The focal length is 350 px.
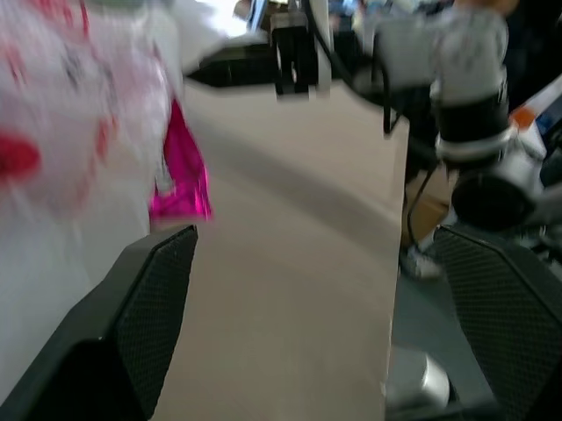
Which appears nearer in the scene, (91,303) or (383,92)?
(91,303)

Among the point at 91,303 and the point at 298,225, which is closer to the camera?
the point at 91,303

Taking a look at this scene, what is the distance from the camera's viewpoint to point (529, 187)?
0.307 meters

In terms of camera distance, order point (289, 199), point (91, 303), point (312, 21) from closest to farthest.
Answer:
point (91, 303) → point (312, 21) → point (289, 199)

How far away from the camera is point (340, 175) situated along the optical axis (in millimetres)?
414

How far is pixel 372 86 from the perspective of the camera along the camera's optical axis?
0.931 feet

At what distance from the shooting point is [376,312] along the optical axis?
28.4cm

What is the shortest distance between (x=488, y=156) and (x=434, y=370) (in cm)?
27.8

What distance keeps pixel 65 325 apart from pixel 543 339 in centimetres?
8.4

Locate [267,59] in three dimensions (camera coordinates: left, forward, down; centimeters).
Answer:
(1.0, 26.4, -11.7)

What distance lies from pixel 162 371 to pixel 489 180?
12.93 inches

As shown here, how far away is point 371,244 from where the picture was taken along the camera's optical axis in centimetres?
34.5

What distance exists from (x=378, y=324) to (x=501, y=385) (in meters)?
0.215

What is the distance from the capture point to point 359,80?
280mm

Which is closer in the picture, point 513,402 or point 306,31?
point 513,402

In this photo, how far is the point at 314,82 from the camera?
27.0cm

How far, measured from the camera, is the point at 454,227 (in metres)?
0.095

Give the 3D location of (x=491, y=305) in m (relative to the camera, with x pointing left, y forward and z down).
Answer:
(-0.047, 0.076, 0.021)

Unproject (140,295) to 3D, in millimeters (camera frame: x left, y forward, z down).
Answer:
(26, 65, 16)

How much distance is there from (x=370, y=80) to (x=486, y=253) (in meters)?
0.235

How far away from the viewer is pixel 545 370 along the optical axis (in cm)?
6.1

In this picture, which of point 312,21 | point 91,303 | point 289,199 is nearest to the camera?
point 91,303

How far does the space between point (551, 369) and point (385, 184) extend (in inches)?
15.98
